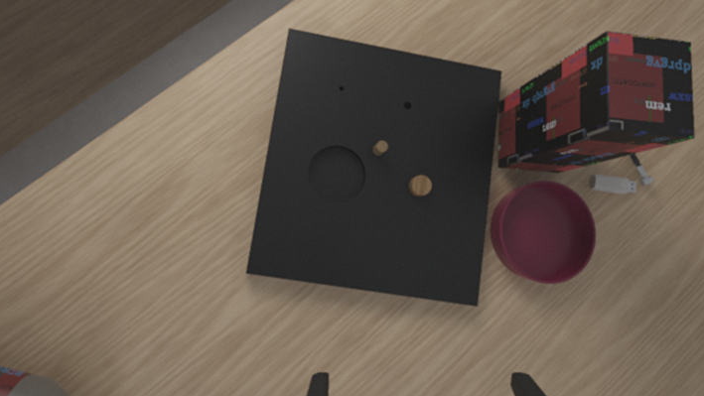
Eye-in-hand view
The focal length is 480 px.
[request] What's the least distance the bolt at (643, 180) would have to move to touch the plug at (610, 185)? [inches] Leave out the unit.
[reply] 0.3
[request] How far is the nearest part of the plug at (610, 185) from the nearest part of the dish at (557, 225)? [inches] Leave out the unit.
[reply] 1.0
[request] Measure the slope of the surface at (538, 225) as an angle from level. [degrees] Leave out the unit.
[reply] 0
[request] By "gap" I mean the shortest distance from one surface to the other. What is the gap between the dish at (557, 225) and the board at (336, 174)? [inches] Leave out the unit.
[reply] 0.4
